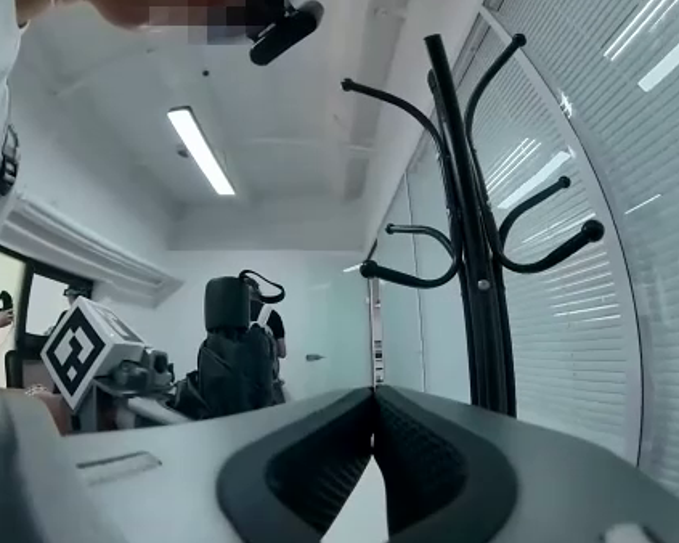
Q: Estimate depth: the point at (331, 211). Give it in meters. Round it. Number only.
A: 4.73
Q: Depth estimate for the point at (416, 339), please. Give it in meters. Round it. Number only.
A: 1.85
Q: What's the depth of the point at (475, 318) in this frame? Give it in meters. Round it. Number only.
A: 0.30
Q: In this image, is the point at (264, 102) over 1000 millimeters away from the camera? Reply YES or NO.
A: YES
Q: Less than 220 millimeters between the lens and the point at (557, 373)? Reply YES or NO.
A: NO
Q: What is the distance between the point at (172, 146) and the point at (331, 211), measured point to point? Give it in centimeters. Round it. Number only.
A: 294
